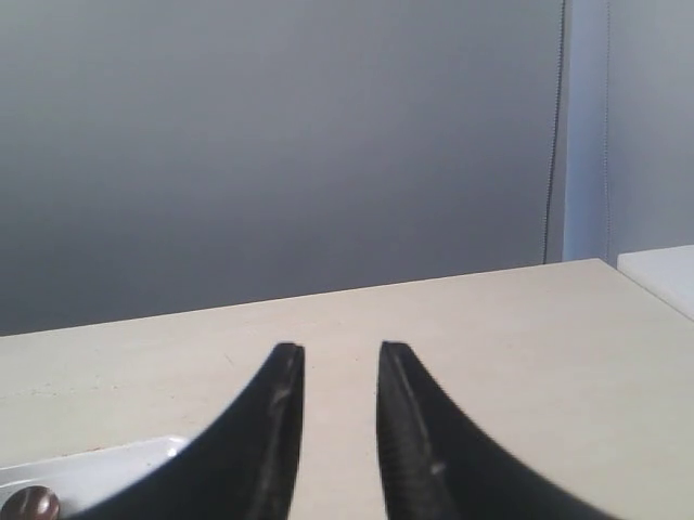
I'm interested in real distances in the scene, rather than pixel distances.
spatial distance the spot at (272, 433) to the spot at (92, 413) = 50.8 centimeters
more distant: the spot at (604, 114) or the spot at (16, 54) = The spot at (604, 114)
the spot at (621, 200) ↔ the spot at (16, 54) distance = 99.8 centimeters
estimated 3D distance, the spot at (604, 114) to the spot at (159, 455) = 88.5 centimeters
